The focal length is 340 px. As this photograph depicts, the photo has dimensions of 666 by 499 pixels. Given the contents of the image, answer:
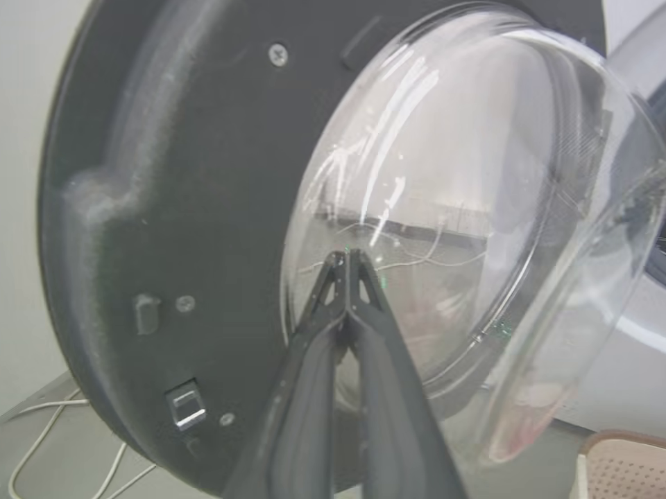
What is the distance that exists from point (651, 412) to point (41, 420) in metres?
1.15

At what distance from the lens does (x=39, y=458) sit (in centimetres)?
66.6

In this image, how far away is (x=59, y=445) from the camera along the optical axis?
68.8 cm

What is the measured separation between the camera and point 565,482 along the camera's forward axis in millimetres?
505

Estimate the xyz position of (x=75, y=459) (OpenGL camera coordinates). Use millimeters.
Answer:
(-487, -399, -657)

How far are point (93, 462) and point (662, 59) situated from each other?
3.451ft

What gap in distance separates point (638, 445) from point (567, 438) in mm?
160

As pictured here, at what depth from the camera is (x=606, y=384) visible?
49.7cm

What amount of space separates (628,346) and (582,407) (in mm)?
153

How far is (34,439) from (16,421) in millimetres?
90

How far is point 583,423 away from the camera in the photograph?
1.811ft

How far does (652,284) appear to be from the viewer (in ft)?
1.37

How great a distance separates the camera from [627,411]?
0.50 m

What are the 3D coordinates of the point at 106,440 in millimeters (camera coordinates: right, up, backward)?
(-447, -377, -688)

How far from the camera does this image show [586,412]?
53.8cm

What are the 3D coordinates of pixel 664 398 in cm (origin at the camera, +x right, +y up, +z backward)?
(48.4, -22.1, -45.7)

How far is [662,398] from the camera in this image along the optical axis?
0.46 meters
